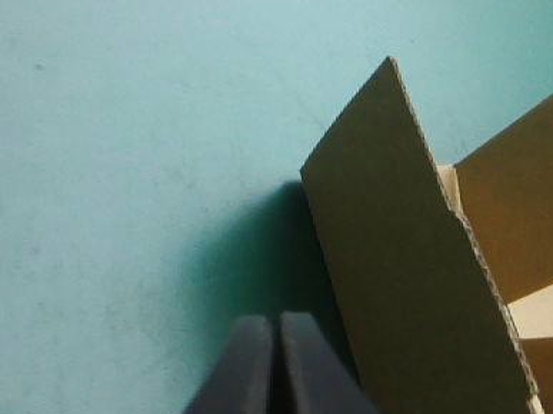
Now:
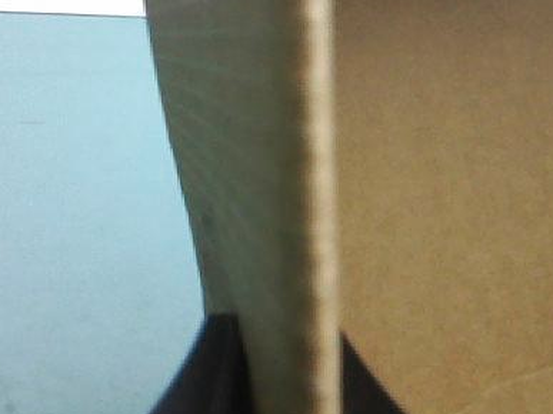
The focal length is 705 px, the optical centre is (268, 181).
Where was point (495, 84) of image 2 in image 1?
out of view
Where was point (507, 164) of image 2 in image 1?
out of view
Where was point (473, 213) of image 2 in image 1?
out of view
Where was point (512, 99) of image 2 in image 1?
out of view
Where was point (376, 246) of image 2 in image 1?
out of view
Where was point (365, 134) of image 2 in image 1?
out of view
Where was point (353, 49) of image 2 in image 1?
out of view
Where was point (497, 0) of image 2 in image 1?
out of view
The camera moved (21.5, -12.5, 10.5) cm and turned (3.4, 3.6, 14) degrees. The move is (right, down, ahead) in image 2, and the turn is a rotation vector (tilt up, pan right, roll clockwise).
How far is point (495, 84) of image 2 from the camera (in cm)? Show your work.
Same point in image 1: out of view, so can't triangulate
Depth by eye ≈ 18.0 cm
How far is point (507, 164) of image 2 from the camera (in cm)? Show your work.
Same point in image 1: out of view, so can't triangulate
Depth by eye ≈ 18.5 cm
